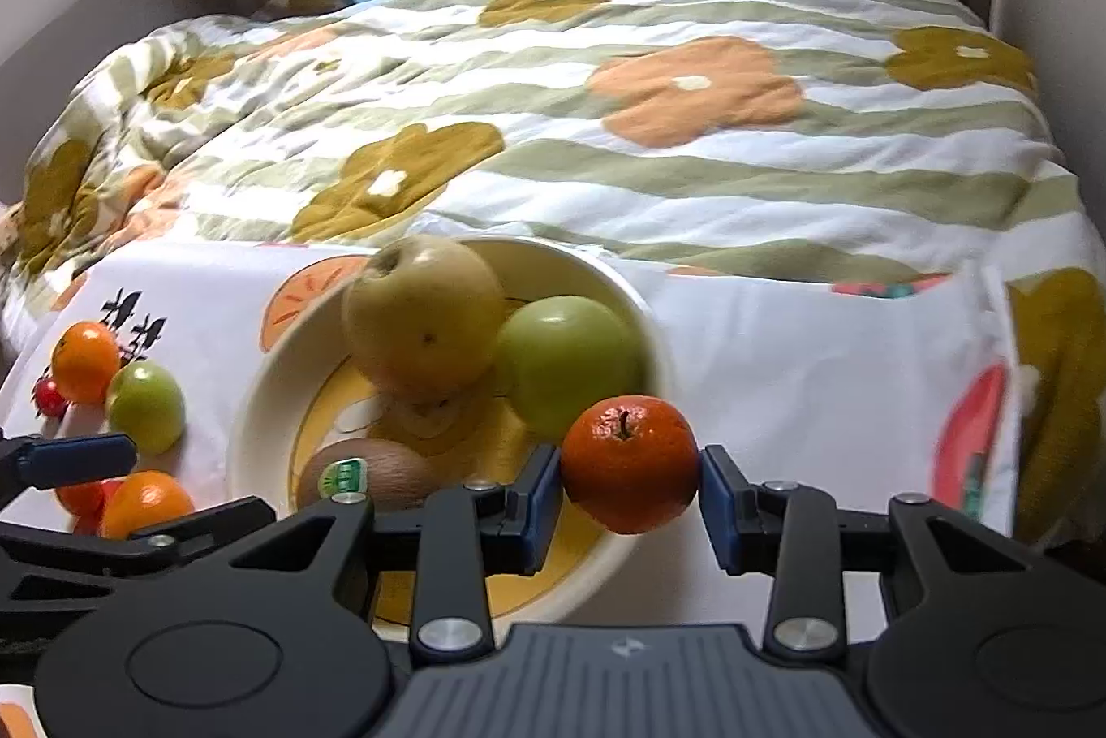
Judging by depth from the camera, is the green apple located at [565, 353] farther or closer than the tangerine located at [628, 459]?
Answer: farther
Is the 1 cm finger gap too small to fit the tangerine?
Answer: Yep.
